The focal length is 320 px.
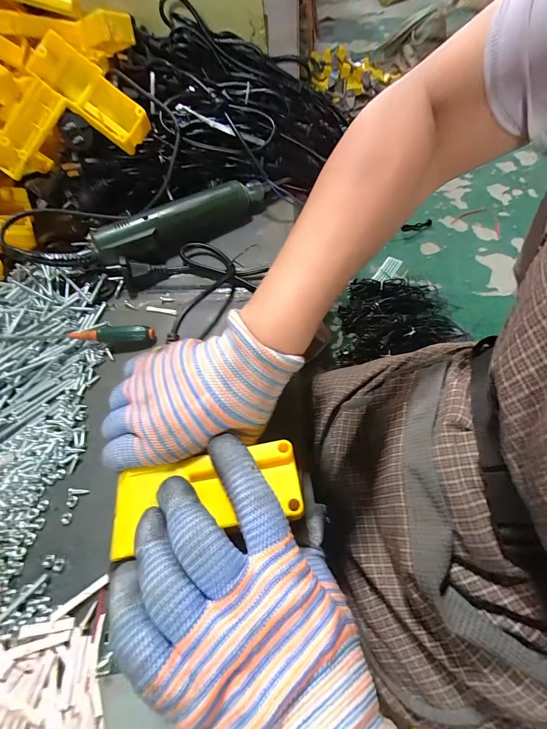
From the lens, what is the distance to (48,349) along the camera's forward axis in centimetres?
29.5

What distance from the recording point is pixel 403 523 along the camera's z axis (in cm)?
25.7

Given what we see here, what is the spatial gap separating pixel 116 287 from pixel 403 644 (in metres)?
0.447

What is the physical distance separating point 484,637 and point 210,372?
0.255 m

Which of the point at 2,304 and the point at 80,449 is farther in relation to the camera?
the point at 2,304

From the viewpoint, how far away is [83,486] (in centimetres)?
23.7

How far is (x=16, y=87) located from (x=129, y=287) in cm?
26.7

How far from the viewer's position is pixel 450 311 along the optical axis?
1.284 metres

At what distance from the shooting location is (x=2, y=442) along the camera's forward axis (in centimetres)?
25.6

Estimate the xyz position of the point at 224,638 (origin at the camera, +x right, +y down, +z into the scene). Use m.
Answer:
(-0.020, 0.111, 0.128)

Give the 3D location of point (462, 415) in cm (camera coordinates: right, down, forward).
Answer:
(14.5, 3.9, 24.4)

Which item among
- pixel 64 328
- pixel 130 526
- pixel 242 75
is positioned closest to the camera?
pixel 130 526

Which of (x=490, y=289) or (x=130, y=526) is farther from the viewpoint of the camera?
(x=490, y=289)

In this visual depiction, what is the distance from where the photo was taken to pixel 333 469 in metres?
0.383

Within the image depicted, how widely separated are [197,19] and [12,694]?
698 mm

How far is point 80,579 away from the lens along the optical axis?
0.674 ft

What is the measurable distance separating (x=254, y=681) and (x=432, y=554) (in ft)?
0.538

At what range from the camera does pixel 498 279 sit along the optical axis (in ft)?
4.459

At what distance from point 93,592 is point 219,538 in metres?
0.123

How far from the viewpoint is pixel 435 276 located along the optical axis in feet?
4.709

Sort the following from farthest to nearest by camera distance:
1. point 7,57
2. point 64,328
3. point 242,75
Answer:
point 242,75 → point 7,57 → point 64,328

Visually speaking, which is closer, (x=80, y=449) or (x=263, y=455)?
(x=263, y=455)

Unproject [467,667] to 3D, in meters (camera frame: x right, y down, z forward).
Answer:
(0.147, 0.230, 0.240)
